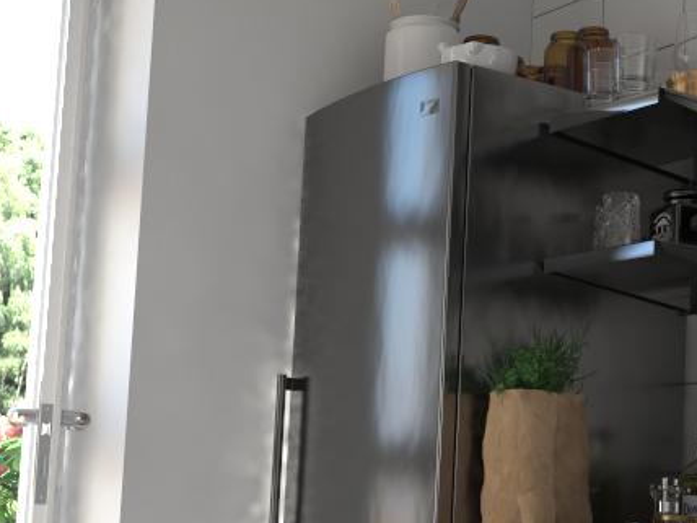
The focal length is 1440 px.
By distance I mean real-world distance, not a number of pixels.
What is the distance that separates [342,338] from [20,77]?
9.94 m

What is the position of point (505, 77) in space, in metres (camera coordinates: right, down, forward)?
(0.31, -0.37, 2.90)

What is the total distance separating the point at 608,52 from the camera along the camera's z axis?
289 centimetres

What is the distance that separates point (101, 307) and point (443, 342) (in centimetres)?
85

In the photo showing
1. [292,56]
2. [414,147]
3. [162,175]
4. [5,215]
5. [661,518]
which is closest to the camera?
[661,518]

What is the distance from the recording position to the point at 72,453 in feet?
10.6

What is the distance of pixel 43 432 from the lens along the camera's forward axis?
2.67m

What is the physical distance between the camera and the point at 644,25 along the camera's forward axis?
3.36m

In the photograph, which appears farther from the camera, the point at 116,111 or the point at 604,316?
the point at 116,111

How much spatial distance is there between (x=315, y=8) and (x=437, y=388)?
1.07m

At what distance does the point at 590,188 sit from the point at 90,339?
1.14 meters

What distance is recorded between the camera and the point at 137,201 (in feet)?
10.1

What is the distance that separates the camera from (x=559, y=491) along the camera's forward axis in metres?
2.66

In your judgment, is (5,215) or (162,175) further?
(5,215)

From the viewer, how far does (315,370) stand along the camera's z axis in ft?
10.2

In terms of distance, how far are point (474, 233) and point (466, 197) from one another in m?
0.07

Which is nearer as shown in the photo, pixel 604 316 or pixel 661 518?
pixel 661 518

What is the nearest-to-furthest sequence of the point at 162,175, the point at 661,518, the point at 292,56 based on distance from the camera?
the point at 661,518, the point at 162,175, the point at 292,56

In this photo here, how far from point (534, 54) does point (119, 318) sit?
131 centimetres

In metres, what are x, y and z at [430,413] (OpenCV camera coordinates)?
(0.16, 0.29, 2.74)

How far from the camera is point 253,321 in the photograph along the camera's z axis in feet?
10.5

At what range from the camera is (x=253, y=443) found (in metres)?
3.15

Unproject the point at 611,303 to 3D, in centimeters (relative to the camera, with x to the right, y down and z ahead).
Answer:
(55, 9, 299)
